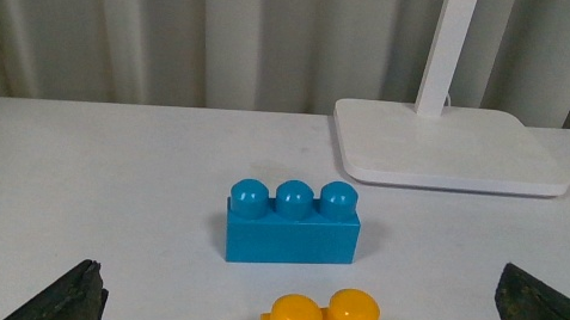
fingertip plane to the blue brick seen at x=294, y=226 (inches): 7.9
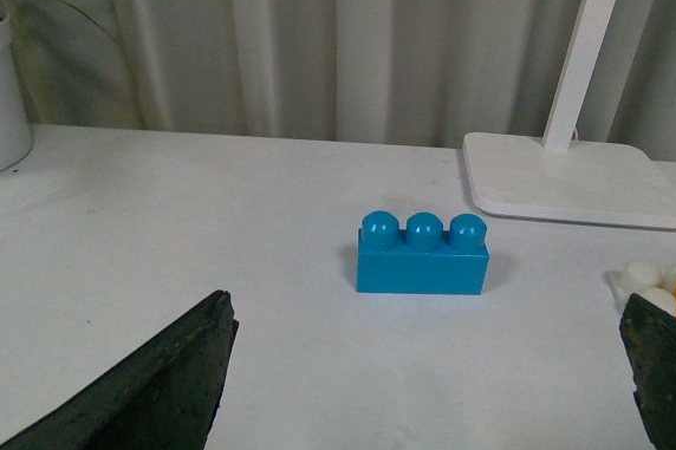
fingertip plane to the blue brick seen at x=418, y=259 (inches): 7.9
